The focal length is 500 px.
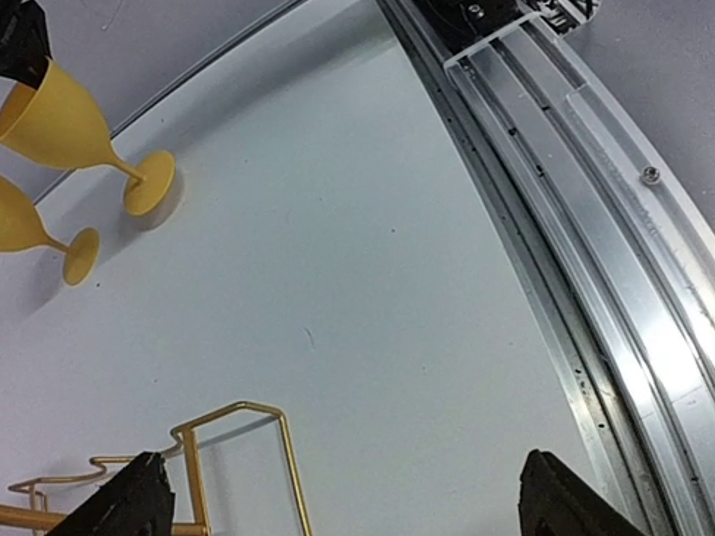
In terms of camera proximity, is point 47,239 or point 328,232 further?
point 47,239

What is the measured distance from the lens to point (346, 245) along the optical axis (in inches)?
14.46

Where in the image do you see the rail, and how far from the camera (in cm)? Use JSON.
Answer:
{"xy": [583, 177], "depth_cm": 28.8}

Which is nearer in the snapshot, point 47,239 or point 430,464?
point 430,464

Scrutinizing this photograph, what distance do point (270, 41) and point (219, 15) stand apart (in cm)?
10.8

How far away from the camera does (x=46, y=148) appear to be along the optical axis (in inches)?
13.58

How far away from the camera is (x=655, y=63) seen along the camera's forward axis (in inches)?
11.25

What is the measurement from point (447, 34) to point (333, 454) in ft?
1.093

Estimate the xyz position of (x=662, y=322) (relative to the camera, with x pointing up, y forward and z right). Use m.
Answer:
(-0.033, 0.239, 0.168)

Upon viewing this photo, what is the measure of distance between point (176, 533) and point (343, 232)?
0.790 ft

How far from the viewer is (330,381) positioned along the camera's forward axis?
33.5 cm

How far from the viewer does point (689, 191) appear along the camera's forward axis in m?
0.252

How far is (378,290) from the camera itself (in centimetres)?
34.2

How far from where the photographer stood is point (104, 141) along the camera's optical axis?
387 mm

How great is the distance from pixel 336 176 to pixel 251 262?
0.326 feet

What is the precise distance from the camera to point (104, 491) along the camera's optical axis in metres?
0.076

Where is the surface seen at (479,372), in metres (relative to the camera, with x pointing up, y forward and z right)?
(-0.063, 0.290, 0.073)

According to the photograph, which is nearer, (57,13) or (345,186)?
(345,186)
